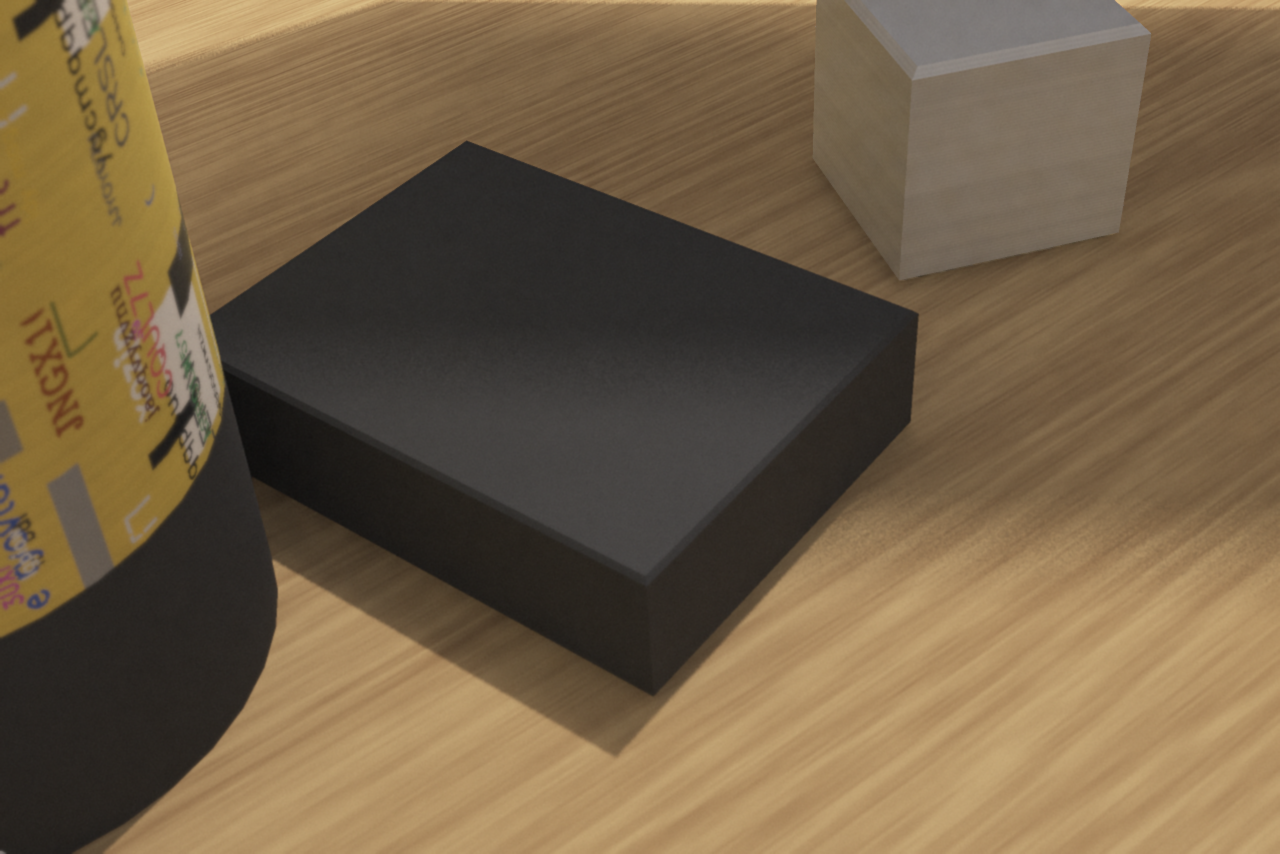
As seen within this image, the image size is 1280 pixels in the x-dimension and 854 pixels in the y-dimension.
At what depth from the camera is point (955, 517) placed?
0.864ft

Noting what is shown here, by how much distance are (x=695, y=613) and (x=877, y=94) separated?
0.350 feet

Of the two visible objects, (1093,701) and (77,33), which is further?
(1093,701)

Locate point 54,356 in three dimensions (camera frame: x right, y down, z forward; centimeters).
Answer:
(-6.3, -0.8, 18.7)

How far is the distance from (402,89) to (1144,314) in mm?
164

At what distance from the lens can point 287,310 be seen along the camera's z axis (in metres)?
0.27

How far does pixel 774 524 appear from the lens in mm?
250

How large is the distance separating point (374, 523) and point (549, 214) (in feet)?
0.21

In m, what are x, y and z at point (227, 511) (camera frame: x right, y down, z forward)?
(-0.055, 0.011, 0.229)

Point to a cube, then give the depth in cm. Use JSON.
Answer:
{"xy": [977, 123], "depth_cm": 29.0}

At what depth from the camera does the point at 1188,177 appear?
1.084 feet

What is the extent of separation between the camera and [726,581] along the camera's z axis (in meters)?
0.24

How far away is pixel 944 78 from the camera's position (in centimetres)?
28.3

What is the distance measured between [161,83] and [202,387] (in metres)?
0.18

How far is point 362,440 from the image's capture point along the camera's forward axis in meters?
0.25

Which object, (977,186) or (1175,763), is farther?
(977,186)

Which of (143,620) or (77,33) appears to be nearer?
(77,33)

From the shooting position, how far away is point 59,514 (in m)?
0.20
